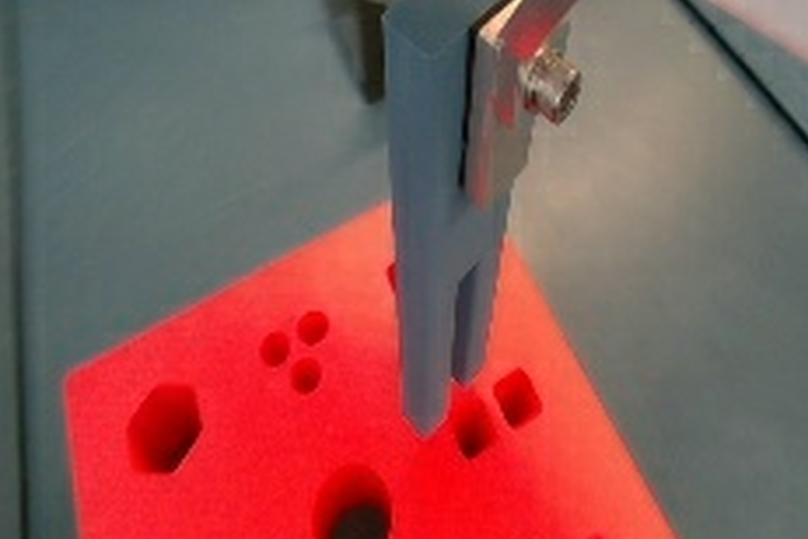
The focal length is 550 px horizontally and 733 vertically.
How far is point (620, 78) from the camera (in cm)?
43.6
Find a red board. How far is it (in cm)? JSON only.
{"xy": [246, 463], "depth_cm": 24.9}
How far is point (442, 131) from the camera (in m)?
0.127
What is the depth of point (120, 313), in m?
0.339
